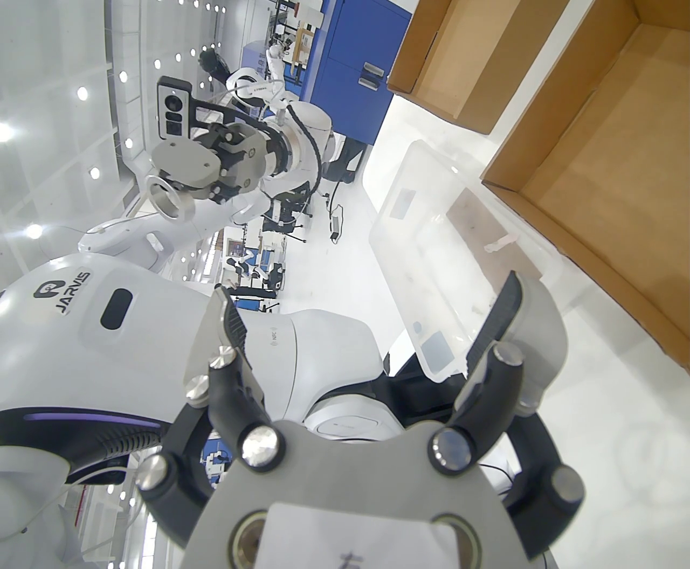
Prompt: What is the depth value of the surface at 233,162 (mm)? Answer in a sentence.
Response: The surface at 233,162 has a depth from the camera of 266 millimetres.

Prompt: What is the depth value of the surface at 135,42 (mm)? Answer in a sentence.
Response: The surface at 135,42 has a depth from the camera of 3362 millimetres.

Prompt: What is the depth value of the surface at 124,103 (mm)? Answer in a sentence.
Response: The surface at 124,103 has a depth from the camera of 3566 millimetres.

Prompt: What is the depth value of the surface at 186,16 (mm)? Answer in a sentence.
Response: The surface at 186,16 has a depth from the camera of 4209 millimetres.

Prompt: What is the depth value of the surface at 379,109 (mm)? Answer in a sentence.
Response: The surface at 379,109 has a depth from the camera of 1454 millimetres.

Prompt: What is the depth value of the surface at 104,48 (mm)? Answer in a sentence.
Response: The surface at 104,48 has a depth from the camera of 2980 millimetres.

